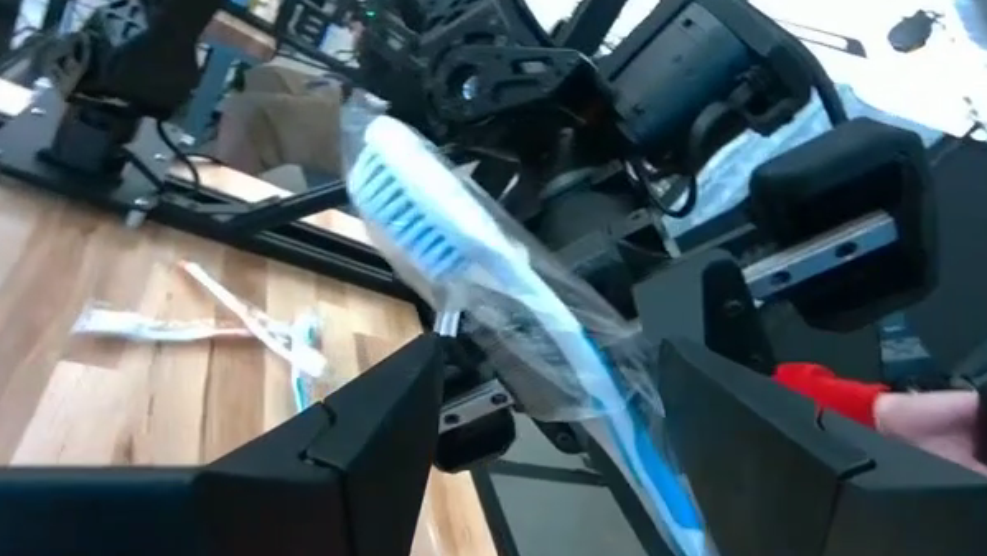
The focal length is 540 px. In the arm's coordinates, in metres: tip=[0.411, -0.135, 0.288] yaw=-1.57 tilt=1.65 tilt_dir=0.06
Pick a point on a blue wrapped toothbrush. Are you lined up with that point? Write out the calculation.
Blue wrapped toothbrush: pixel (498, 325)
Where the gripper would land, going straight down: (544, 372)
Error right in the image ≈ -0.015 m
Error up in the image ≈ -0.006 m, ignoring height (the point only appears above the landing spot because of the viewpoint)
Image right, in the arm's axes = (cos(yaw), sin(yaw)) = (cos(-1.57), sin(-1.57)) = (0.001, -1.000)
Image up, in the arm's axes = (-sin(yaw), cos(yaw)) = (1.000, 0.001)
Move = error right * image right + error up * image up = -0.015 * (0.001, -1.000) + (-0.006) * (1.000, 0.001) = (-0.006, 0.015) m
Target = tip + move = (0.411, -0.135) + (-0.006, 0.015) = (0.405, -0.120) m
Distance to move = sqrt((-0.006)^2 + 0.015^2) = 0.016 m
Lined up (within 0.02 m)? 0.016 < 0.02, so yes
